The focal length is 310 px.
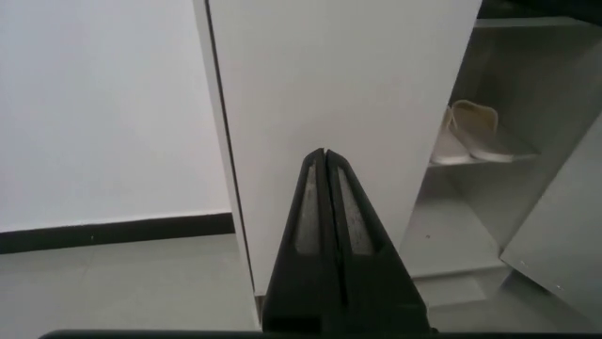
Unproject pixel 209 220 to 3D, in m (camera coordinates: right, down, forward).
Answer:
(-0.207, 0.111, 0.705)

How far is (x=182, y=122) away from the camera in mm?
556

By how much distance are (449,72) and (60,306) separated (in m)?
0.781

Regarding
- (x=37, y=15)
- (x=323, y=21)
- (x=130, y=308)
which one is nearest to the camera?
(x=323, y=21)

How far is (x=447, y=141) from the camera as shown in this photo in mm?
462

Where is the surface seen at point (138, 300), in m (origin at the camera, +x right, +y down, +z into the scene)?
(-0.324, 0.259, 0.617)

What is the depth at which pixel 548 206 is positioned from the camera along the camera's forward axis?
0.447 metres

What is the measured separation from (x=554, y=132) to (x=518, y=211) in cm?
14.4

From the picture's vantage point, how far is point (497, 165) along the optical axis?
22.09 inches

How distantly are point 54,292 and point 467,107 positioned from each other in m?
0.867

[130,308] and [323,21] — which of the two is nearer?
[323,21]

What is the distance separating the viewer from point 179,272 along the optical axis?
2.171 ft

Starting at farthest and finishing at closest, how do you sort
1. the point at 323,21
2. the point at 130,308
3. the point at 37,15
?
1. the point at 130,308
2. the point at 37,15
3. the point at 323,21

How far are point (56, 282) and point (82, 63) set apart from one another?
467mm

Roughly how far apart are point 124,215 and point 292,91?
578mm

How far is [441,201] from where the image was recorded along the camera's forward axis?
0.650 metres

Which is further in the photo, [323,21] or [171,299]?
[171,299]

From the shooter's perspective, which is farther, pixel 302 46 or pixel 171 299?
pixel 171 299

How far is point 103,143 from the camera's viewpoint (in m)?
0.564

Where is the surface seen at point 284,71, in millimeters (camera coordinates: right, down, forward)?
(-13, -82, 251)

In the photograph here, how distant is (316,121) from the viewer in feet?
0.941

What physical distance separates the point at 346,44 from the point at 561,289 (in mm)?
520

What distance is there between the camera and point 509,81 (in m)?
0.519
